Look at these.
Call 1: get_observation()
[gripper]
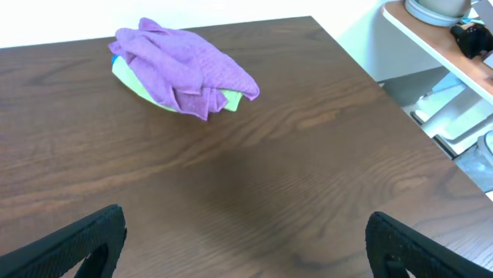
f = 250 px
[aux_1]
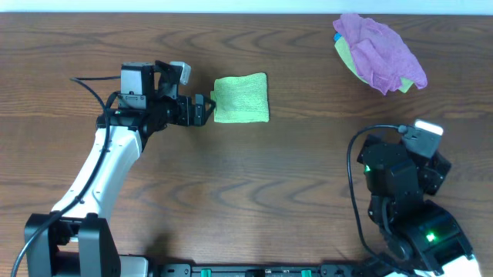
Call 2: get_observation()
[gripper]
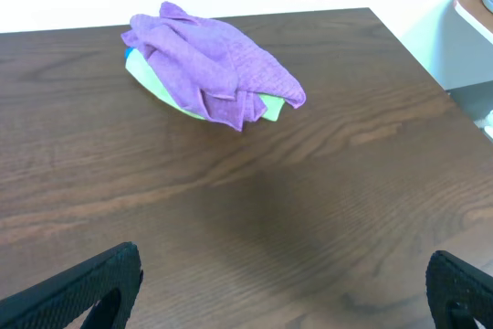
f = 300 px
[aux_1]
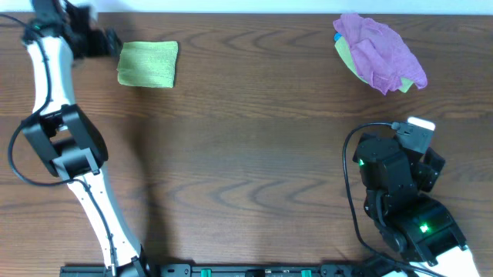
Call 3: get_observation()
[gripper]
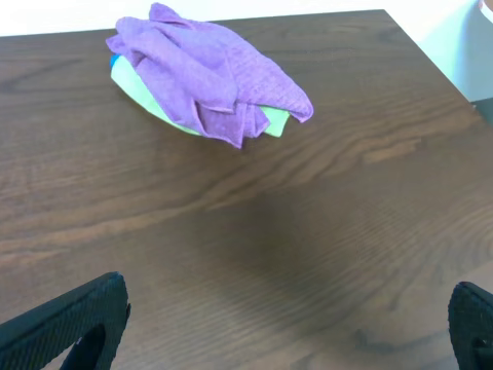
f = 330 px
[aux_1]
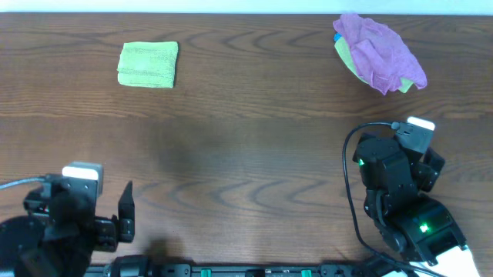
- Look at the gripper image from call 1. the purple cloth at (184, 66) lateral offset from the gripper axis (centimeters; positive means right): -9.7
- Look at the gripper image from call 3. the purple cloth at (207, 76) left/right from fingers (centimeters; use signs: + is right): -8.9
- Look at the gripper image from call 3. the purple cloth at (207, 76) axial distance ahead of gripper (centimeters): 31.1
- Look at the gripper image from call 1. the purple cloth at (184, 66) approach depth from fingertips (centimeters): 33.3
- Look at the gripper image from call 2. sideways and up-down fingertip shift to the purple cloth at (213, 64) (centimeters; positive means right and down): (-8.9, -3.0)
